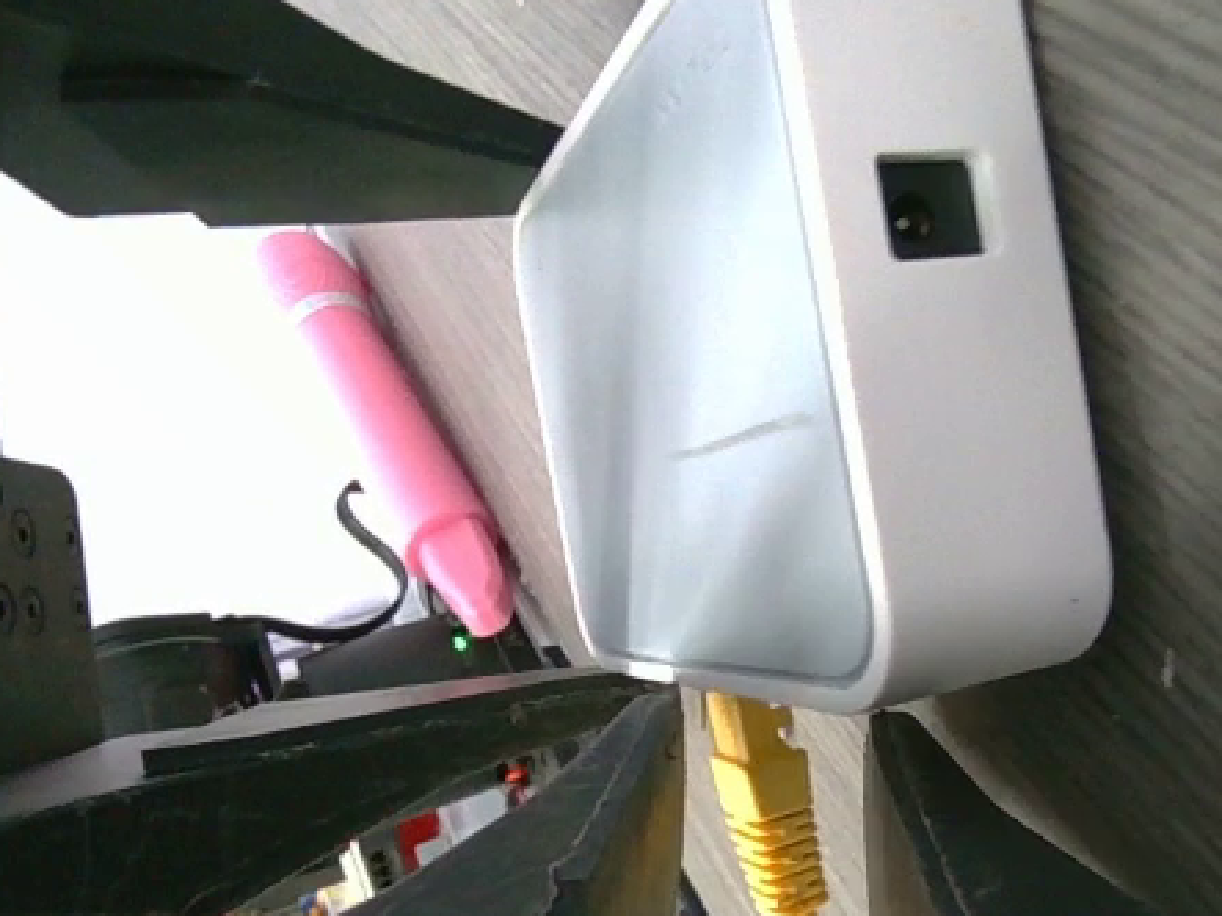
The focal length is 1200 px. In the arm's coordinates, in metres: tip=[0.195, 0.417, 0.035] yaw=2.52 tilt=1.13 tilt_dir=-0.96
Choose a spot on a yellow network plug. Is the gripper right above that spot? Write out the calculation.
Yellow network plug: at (757, 765)
Spot straight below the gripper: (762, 727)
Gap right in the picture ≈ 0.001 m
Gap up in the picture ≈ -0.004 m
Picture right, in the arm's axes = (cos(yaw), sin(yaw)) = (cos(2.52), sin(2.52)) = (-0.813, 0.582)
Picture up, in the arm's axes = (-sin(yaw), cos(yaw)) = (-0.582, -0.813)
Move = gap right × picture right + gap up × picture up = 0.001 × (-0.813, 0.582) + (-0.004) × (-0.582, -0.813) = (0.002, 0.004) m
New position = tip + move = (0.195, 0.417) + (0.002, 0.004) = (0.197, 0.421) m
Distance to move = √(0.002² + 0.004²) = 0.004 m
Lined up (within 0.02 m)? 0.004 < 0.02, so yes
